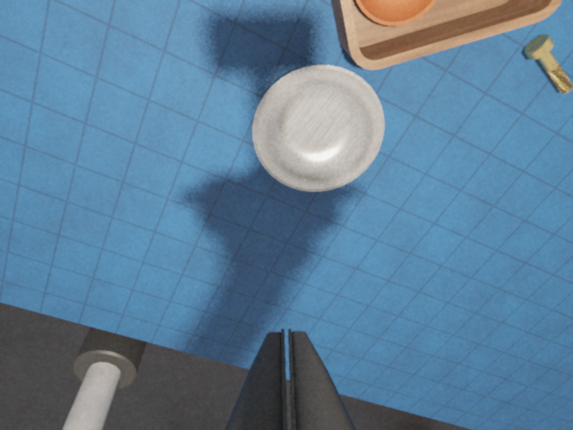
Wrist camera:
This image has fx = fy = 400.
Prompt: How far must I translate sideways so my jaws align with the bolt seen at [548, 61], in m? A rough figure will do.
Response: 0.26 meters to the right

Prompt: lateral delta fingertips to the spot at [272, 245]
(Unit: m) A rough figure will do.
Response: 0.01 meters to the left

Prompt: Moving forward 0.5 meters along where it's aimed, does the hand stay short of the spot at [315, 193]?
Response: No

